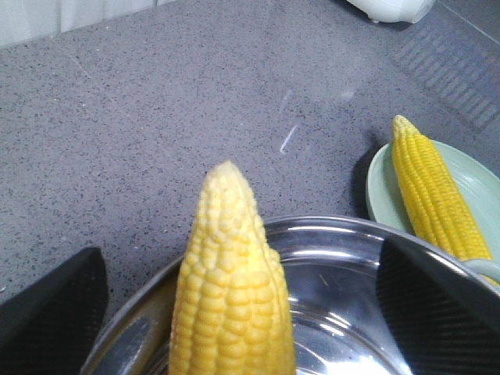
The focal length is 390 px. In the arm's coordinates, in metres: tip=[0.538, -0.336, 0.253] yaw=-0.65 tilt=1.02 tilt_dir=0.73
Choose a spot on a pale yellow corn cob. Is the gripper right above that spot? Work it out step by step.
Pale yellow corn cob: pixel (231, 324)
Spot straight below the gripper: (239, 270)
Error right in the picture ≈ -0.001 m
Error up in the picture ≈ -0.014 m
Picture right, in the arm's axes = (cos(yaw), sin(yaw)) = (cos(-0.65), sin(-0.65)) = (0.796, -0.605)
Picture up, in the arm's axes = (-sin(yaw), cos(yaw)) = (0.605, 0.796)
Move = error right × picture right + error up × picture up = -0.001 × (0.796, -0.605) + (-0.014) × (0.605, 0.796) = (-0.009, -0.011) m
Goal = tip + move = (0.538, -0.336) + (-0.009, -0.011) = (0.529, -0.347) m
Distance to move = √((-0.009)² + (-0.011)²) = 0.014 m
Lined up (within 0.02 m)? 0.014 < 0.02, so yes
